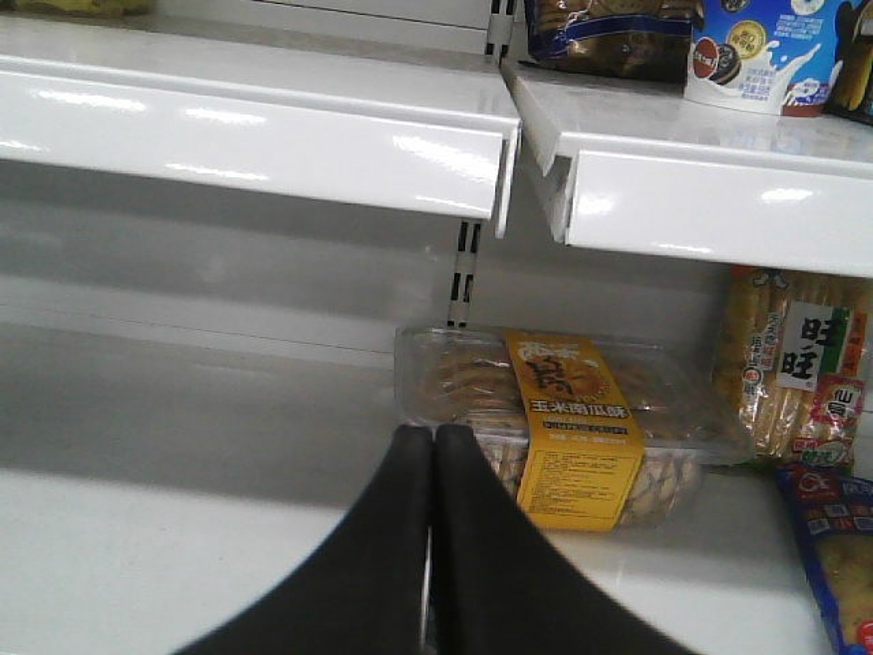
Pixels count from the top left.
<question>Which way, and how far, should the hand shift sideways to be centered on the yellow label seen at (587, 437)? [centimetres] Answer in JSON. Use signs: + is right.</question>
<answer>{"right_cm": 9.8}</answer>
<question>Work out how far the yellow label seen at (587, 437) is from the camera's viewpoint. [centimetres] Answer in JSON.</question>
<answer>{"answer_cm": 42.5}</answer>
